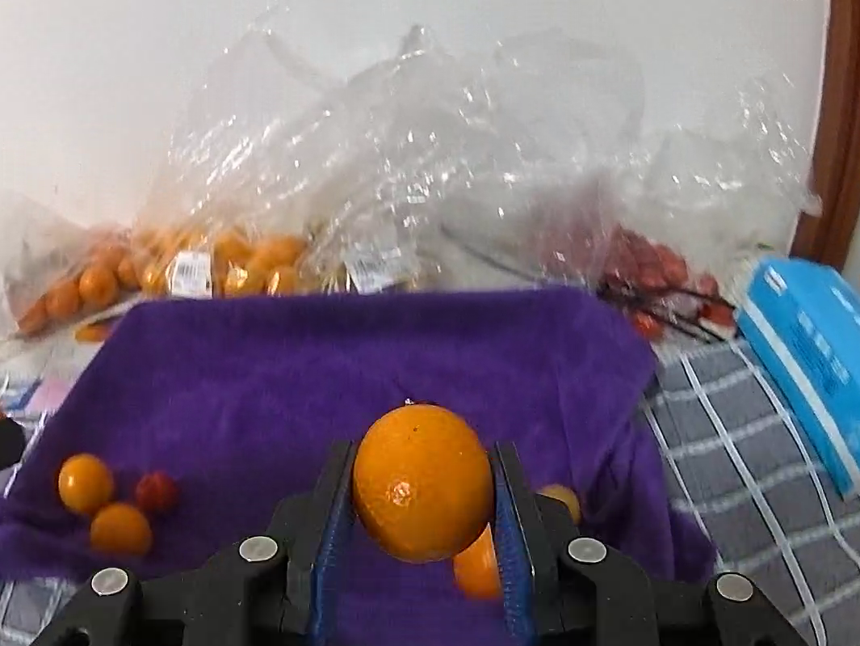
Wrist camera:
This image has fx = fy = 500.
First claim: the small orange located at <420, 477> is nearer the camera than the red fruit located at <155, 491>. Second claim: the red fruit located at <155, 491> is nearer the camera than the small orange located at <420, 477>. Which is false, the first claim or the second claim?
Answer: The second claim.
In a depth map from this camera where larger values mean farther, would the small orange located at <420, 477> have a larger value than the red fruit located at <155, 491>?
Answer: No.
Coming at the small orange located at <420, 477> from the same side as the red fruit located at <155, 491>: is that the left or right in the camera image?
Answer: Left.
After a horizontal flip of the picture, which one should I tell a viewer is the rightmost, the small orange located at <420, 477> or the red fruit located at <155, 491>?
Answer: The red fruit.
